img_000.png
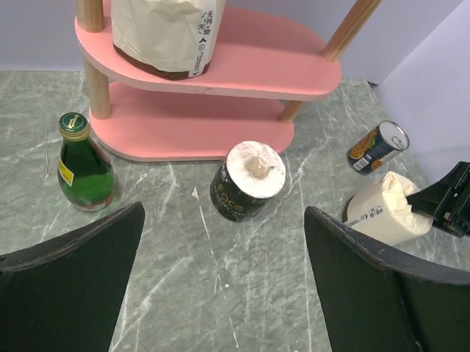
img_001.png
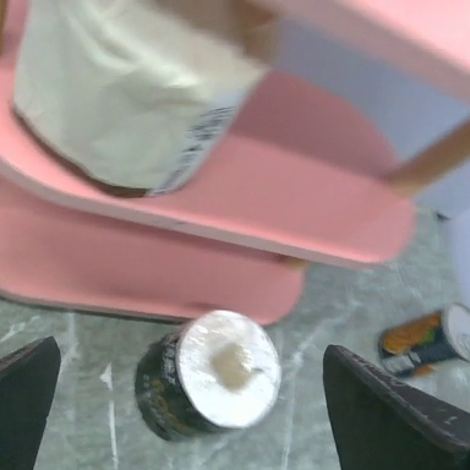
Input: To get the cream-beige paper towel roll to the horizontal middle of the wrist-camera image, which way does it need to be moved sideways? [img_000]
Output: Left
